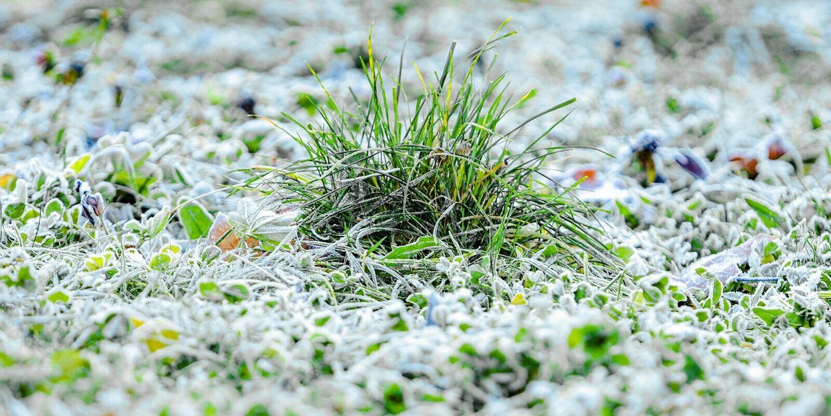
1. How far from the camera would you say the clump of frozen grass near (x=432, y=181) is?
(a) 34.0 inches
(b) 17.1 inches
(a)
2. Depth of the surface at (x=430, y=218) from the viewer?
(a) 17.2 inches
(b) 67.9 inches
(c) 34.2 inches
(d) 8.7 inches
(c)
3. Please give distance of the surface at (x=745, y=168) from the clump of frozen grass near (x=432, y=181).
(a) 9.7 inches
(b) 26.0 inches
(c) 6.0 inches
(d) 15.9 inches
(d)
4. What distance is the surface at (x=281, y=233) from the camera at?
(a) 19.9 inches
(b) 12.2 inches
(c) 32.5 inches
(c)
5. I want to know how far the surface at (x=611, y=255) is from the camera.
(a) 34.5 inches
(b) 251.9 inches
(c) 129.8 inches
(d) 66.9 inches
(a)
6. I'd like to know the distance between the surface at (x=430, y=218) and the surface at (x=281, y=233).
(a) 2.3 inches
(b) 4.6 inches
(b)
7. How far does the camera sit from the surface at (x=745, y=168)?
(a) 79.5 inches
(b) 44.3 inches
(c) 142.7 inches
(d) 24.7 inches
(b)
